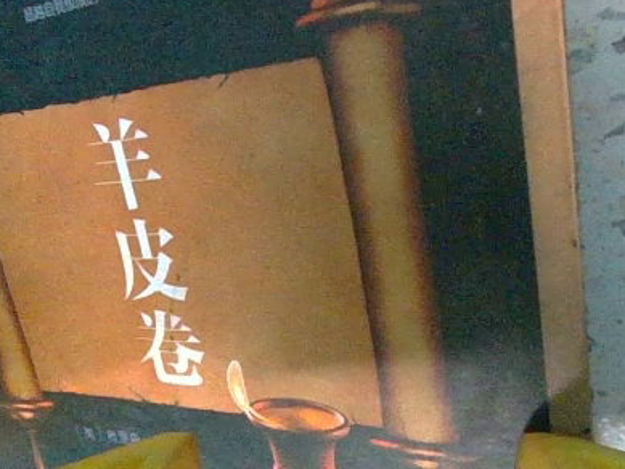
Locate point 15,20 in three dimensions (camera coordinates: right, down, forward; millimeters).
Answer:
(-52, -38, 113)

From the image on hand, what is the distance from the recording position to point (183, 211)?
0.108 meters

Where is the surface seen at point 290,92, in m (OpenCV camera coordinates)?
(-0.003, -0.021, 0.094)

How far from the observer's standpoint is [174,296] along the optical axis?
11.5 centimetres

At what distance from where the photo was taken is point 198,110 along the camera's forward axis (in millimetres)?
101

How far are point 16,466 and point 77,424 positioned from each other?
0.030m

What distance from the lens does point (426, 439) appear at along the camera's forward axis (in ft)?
0.333

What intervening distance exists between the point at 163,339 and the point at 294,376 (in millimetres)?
28

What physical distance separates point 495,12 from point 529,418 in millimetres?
58

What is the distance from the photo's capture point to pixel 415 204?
0.295 ft

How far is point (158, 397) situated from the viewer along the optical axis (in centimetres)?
12.4

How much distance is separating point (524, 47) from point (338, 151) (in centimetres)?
3.0

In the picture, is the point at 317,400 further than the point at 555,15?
Yes

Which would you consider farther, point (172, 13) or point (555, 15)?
point (172, 13)

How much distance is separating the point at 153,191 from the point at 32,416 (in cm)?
6.8

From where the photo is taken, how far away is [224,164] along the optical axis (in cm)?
10.2

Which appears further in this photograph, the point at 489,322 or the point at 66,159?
the point at 66,159

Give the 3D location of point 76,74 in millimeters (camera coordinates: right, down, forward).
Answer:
(-41, -28, 110)

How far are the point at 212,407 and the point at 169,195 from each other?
4.1 cm

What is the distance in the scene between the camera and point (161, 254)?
11.3 centimetres

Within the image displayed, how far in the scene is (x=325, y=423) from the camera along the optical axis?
10.8 centimetres
